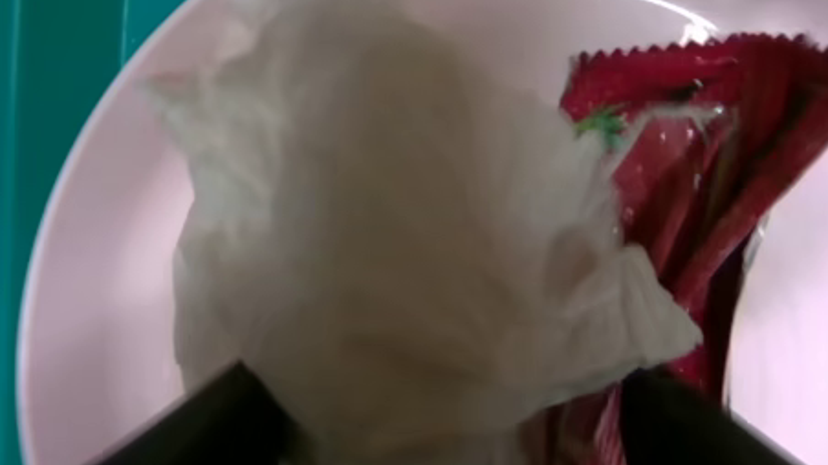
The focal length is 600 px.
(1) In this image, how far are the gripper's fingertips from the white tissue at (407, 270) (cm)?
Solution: 2.5 cm.
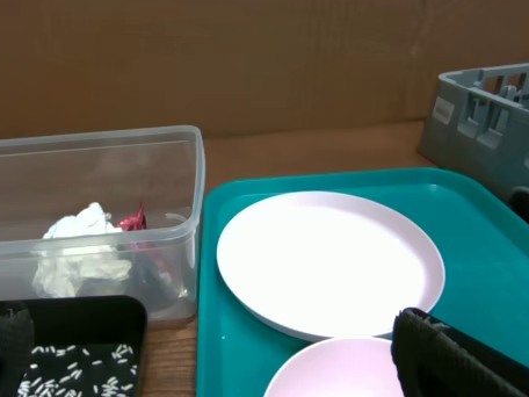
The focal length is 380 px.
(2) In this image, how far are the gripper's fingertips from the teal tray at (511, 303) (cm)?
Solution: 30.6 cm.
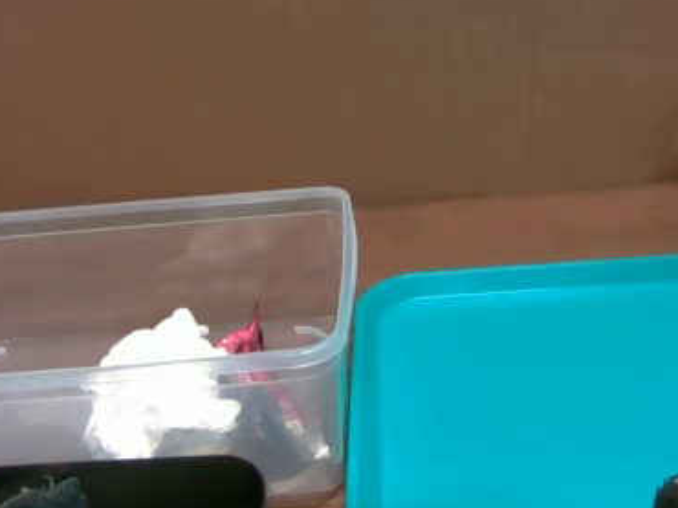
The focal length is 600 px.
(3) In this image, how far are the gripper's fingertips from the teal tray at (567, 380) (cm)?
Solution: 29.0 cm.
